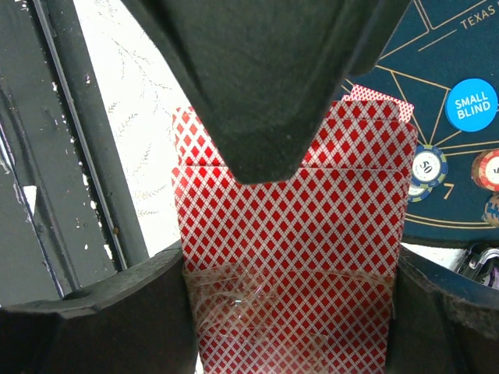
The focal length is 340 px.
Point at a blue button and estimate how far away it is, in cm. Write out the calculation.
Location: (471, 107)
Opposite edges: (452, 124), (491, 86)
Span in pixels = √((491 − 452)² + (124 − 86)²) = 54 px
Physical span ≈ 5.1 cm
Depth = focal length × physical span ÷ span in pixels = 340 × 5.1 ÷ 54 = 32.1 cm
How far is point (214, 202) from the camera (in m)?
0.095
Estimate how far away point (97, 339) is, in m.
0.058
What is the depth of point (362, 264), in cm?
9.7
